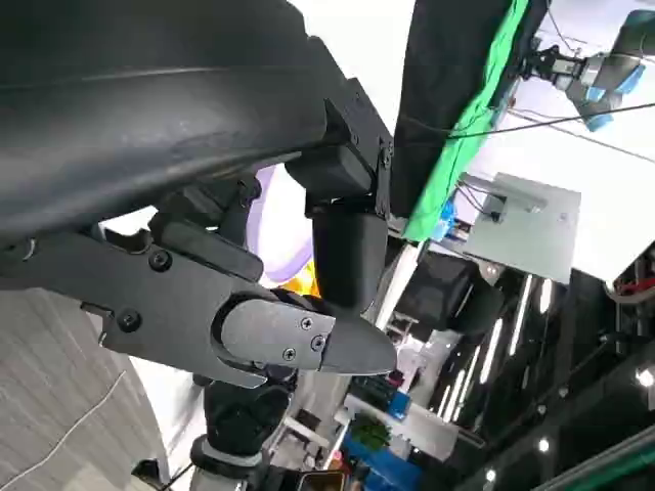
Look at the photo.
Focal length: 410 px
[INFO] pixel (422, 382) depth (metres): 5.72
[INFO] farther-by pixel (635, 276) vs pixel (16, 407) (metres): 2.49
[INFO] pixel (608, 460) range from camera (metres): 2.90
[INFO] pixel (425, 355) camera range (metres): 5.79
[INFO] lens-to-pixel (478, 322) distance (metres): 2.28
[INFO] pixel (520, 336) distance to camera (metres): 5.13
